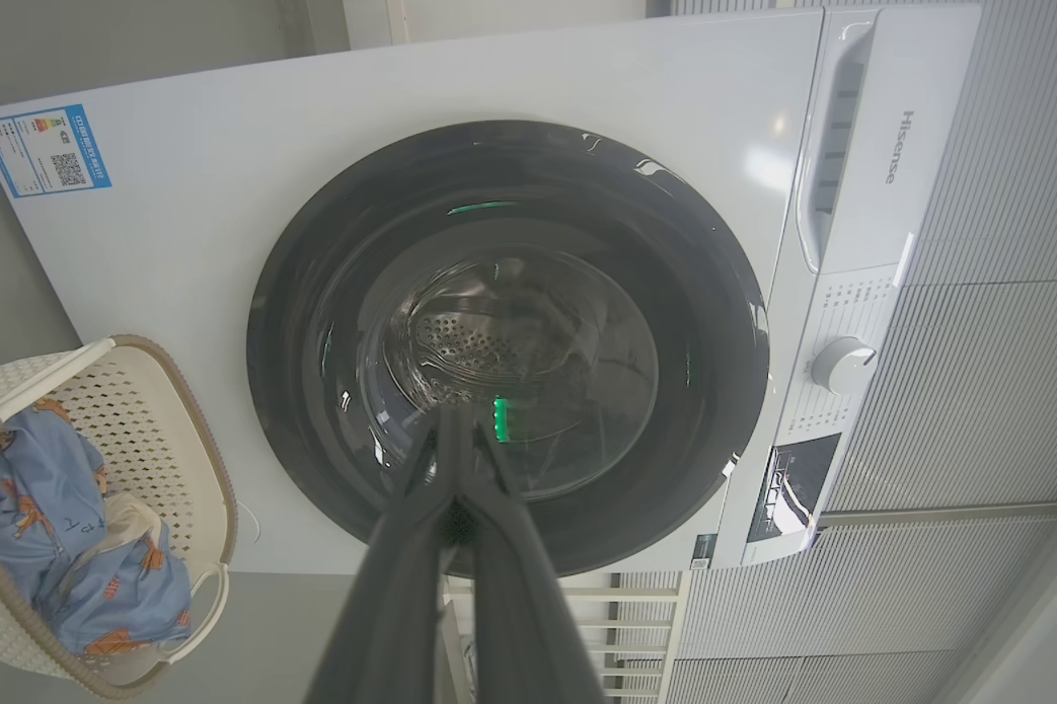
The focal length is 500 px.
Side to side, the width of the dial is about 47mm.
